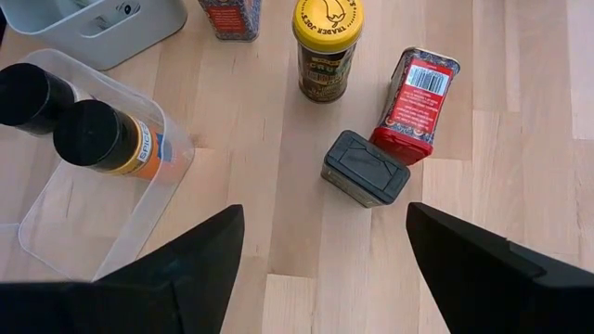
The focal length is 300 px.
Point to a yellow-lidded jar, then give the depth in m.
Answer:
(327, 46), 0.206 m

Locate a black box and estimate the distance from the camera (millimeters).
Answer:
[365, 169], 215 millimeters

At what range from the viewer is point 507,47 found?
12.15 inches

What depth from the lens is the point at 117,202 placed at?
0.302 metres

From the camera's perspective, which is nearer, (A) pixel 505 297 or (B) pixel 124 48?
(A) pixel 505 297

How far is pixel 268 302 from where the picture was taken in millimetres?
279

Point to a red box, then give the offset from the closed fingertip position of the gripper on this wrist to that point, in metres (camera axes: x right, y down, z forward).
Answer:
(415,102), offset (0.083, -0.068, 0.125)

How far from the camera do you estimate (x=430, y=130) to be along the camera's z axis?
0.230 m

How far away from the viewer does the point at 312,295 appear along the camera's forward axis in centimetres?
27.8

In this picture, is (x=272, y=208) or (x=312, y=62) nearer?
(x=312, y=62)

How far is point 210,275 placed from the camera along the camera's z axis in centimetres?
7.5

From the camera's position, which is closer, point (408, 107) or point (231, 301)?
point (408, 107)

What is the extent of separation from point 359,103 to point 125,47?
9.75 inches

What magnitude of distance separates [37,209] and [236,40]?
26.9cm

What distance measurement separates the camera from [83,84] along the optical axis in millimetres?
269

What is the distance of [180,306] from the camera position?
0.061m

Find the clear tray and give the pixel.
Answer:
[56,231]

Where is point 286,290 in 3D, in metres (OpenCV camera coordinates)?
(-0.008, 0.116, 0.280)

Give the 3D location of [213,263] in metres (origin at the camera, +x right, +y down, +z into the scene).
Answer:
(-0.021, 0.024, 0.076)

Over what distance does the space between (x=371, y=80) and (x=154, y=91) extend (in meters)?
0.229

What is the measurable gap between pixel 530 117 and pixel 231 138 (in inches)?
11.76
